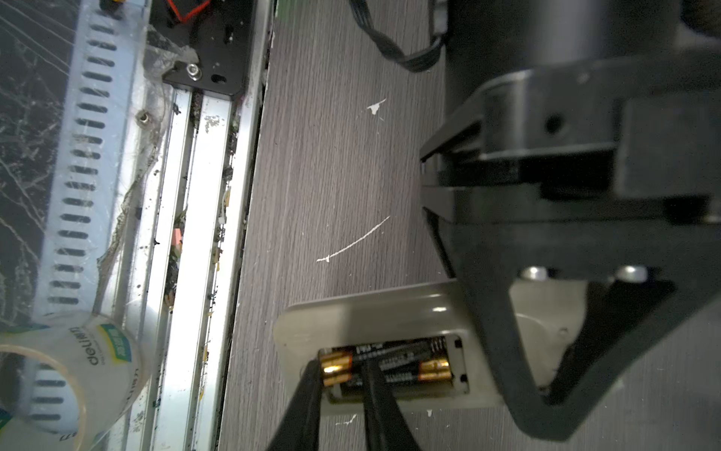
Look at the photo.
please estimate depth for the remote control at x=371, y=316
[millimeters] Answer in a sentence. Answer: The remote control at x=371, y=316 has a depth from the camera of 99 millimeters.
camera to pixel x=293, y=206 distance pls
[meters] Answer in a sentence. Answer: The camera sees pixel x=293, y=206 at a depth of 0.224 meters.
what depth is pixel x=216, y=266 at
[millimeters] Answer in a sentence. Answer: Pixel x=216, y=266 sits 209 millimeters from the camera.
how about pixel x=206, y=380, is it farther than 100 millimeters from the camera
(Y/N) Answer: Y.
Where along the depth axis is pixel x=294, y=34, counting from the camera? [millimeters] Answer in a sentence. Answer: Pixel x=294, y=34 is at a depth of 226 millimeters.
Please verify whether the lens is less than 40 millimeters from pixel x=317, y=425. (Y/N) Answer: N.
